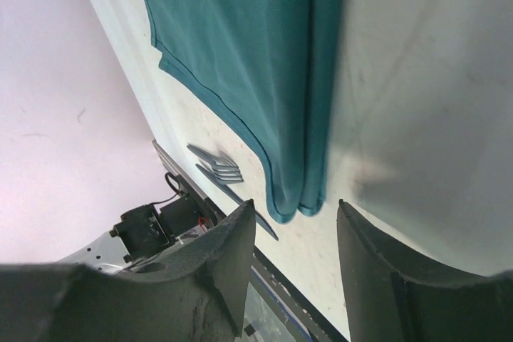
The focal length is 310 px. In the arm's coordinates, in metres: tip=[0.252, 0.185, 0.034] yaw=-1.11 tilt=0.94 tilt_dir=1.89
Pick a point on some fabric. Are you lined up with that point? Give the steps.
Fabric: pixel (246, 49)
Where the gripper would land if lowered straight down: (335, 183)
Offset right in the image ≈ -0.065 m
Offset up in the image ≈ 0.050 m
Image right, in the arm's axes = (cos(yaw), sin(yaw)) = (cos(-1.11), sin(-1.11)) = (0.445, -0.896)
Image up, in the arm's axes = (-sin(yaw), cos(yaw)) = (0.896, 0.445)
Move = offset right * image right + offset up * image up = -0.065 * (0.445, -0.896) + 0.050 * (0.896, 0.445) = (0.016, 0.080) m
Goal = tip + move = (0.252, 0.185) + (0.016, 0.080) = (0.268, 0.265) m
Distance to move = sqrt(0.016^2 + 0.080^2) = 0.082 m
Lined up (within 0.02 m)? 0.082 >= 0.02, so no
